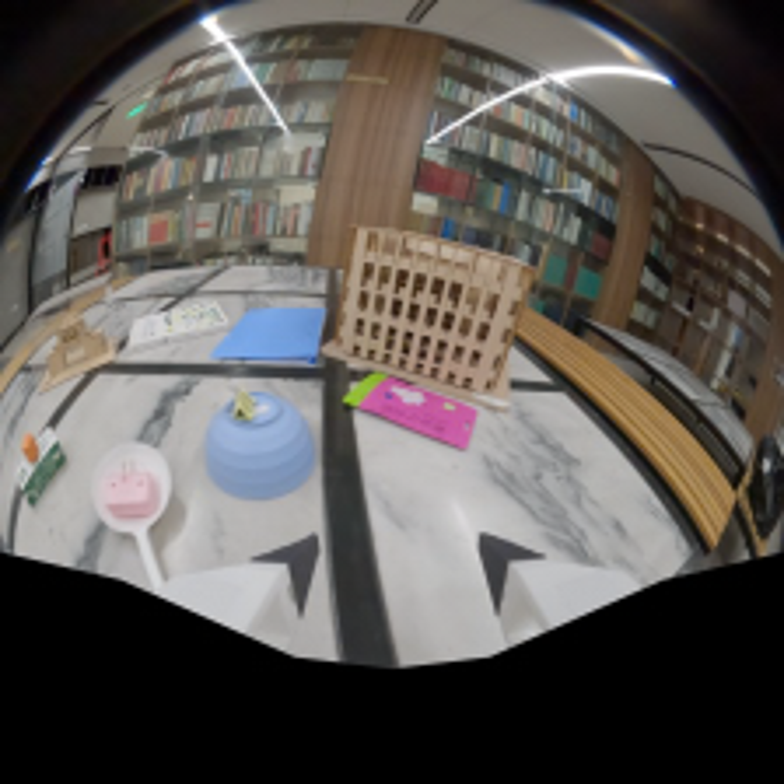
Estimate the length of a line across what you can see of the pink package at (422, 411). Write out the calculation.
True size ≈ 20.7 cm
Edge pixels: (355, 385), (469, 429)
Size in the image = √((469 - 355)² + (429 - 385)²) = 122 px
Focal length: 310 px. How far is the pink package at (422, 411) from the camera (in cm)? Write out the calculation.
Distance = focal length · true size / size in the image = 310 · 20.7 / 122 = 52.6 cm
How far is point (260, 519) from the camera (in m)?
0.28
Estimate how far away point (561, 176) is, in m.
1.94
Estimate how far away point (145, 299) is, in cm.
84.6
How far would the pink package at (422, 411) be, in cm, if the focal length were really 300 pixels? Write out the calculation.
Distance = focal length · true size / size in the image = 300 · 20.7 / 122 = 50.9 cm
